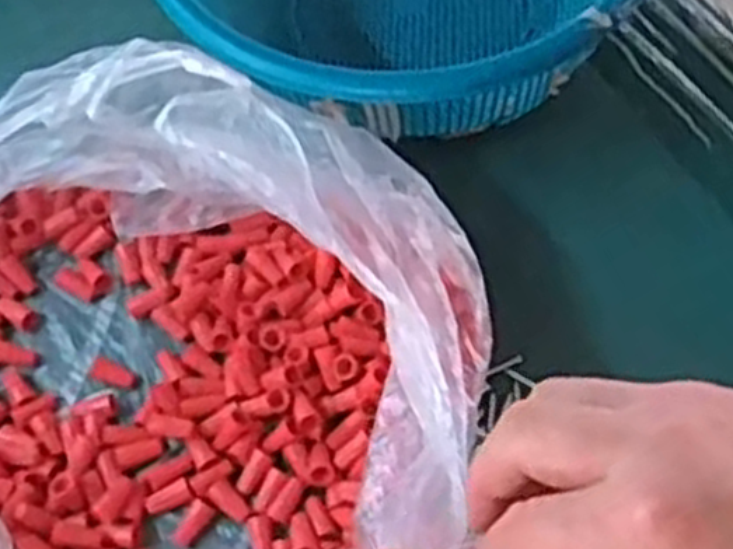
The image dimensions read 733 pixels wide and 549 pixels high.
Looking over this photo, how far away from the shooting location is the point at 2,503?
1.702 feet

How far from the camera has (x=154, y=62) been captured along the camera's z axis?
551 millimetres

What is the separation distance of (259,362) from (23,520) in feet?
0.433

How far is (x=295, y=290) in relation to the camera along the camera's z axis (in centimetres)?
57.2

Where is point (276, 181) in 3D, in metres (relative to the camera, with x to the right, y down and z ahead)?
(-0.041, -0.043, 0.510)

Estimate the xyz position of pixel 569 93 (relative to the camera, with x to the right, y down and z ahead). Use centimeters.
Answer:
(11.7, -10.5, 62.9)

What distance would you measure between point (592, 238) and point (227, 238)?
196 mm

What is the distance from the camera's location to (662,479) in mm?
303

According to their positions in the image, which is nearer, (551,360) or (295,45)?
(551,360)

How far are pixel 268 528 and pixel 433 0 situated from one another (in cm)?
33.7

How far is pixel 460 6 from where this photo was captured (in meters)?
0.668

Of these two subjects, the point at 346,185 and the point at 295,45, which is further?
the point at 295,45

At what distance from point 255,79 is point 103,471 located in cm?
20.5

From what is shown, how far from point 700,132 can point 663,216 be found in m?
0.060

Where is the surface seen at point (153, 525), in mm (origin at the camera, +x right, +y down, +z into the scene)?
(-101, 120, 532)

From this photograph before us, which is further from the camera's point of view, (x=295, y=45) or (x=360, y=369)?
(x=295, y=45)

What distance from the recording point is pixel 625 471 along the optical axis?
309mm

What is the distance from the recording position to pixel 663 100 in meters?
0.631

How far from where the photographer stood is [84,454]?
0.540m

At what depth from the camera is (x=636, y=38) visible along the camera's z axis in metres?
0.647

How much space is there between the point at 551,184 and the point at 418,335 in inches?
7.09
